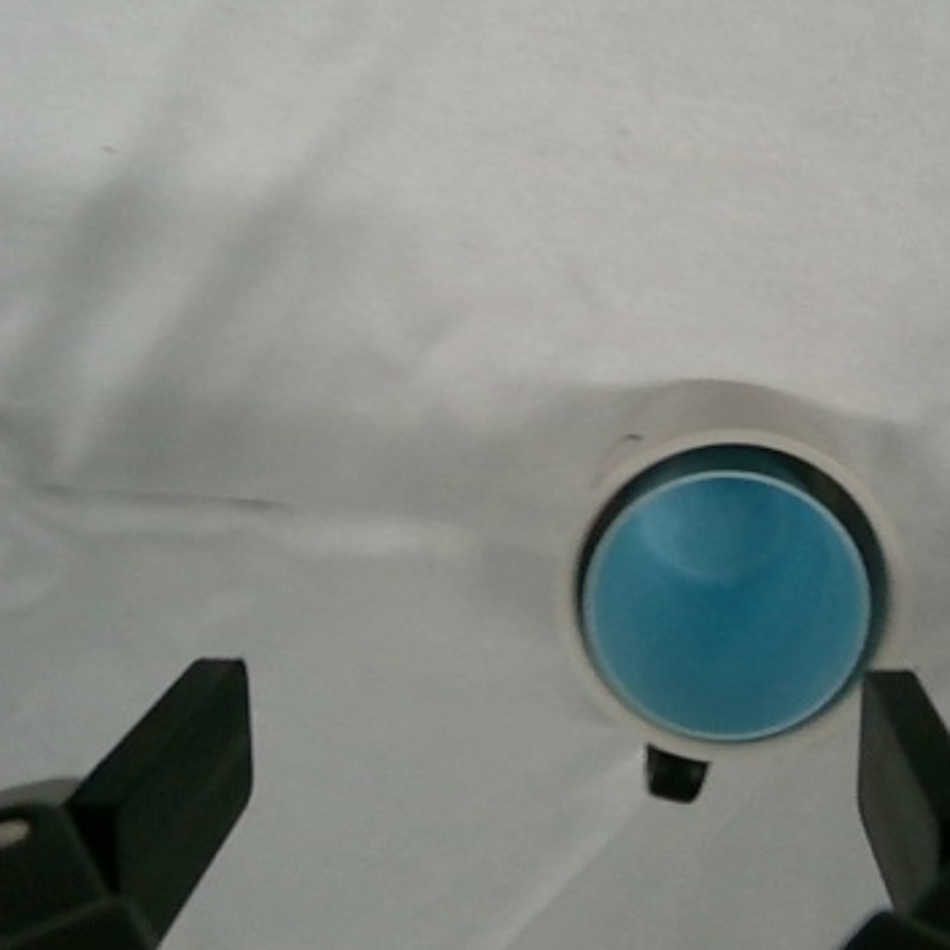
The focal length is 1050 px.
lateral/vertical alignment correction for the cloth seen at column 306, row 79
(in inches) Round it. Use a full sentence. Aligning the claw with the cloth in the gripper's frame takes 4 inches to the left and 5 inches up.
Give me the fingertip distance to the blue cup. (in inches) Round it. Use a full sentence. The gap between the jaw tips and the blue cup is about 8 inches.
how far away is the cloth from the camera in this shot
(in inches) Round it. Use a full sentence. The distance between the camera and the cloth comes out to 14 inches.
